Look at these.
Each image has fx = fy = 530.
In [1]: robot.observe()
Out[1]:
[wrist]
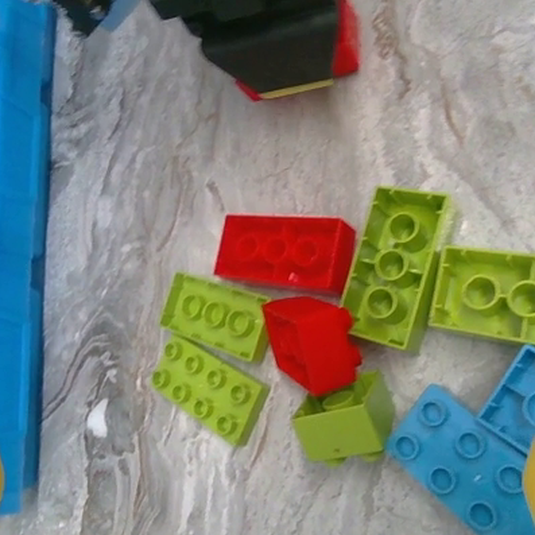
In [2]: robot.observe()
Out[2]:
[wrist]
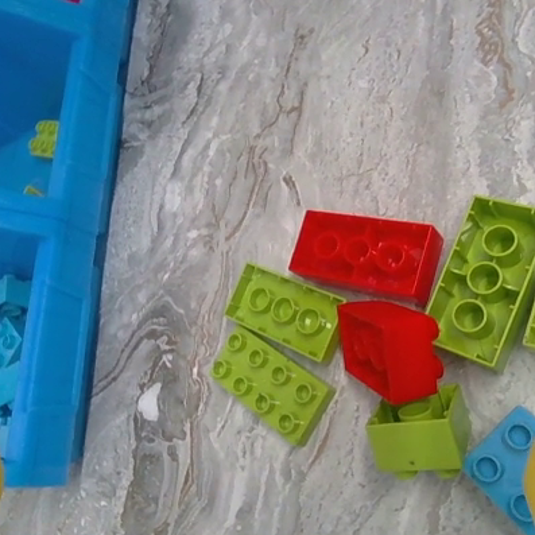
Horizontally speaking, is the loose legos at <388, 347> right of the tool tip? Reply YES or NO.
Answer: YES.
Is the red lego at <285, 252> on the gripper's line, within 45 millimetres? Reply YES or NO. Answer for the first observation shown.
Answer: YES.
